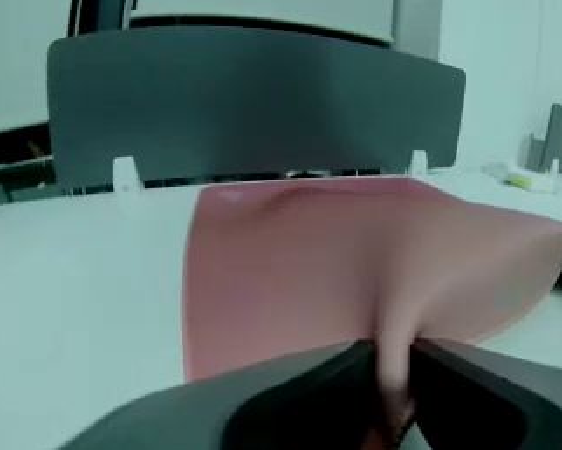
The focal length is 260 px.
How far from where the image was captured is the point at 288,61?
0.392m

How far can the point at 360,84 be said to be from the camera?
0.417m

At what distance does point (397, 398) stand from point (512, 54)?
94.6 cm

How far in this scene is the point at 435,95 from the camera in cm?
43.7

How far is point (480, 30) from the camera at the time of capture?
45.5 cm

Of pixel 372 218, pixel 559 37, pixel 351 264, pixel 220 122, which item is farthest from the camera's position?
pixel 559 37

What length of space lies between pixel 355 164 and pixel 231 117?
23.4 cm

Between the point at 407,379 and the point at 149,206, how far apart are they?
374mm

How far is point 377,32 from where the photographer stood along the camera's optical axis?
61.0cm

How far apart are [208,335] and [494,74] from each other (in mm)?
870

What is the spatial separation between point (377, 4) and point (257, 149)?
0.587m

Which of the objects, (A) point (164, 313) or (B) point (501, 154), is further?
(B) point (501, 154)

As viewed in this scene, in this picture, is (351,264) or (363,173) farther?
(363,173)

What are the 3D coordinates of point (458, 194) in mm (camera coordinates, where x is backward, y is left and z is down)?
(-377, -297, -53)

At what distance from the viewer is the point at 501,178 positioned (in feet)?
1.557

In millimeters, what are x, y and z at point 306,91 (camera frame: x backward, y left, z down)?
(-414, -31, -220)

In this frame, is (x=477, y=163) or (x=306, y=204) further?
(x=477, y=163)

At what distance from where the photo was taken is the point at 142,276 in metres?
0.215

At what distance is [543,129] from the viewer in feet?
2.055

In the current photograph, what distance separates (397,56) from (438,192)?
270mm

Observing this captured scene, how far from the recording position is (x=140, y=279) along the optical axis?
0.694 ft

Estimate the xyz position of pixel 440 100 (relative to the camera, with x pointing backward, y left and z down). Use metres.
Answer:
(-0.443, -0.315, -0.268)

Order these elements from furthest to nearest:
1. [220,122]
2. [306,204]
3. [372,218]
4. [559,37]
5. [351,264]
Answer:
[559,37] → [220,122] → [306,204] → [372,218] → [351,264]
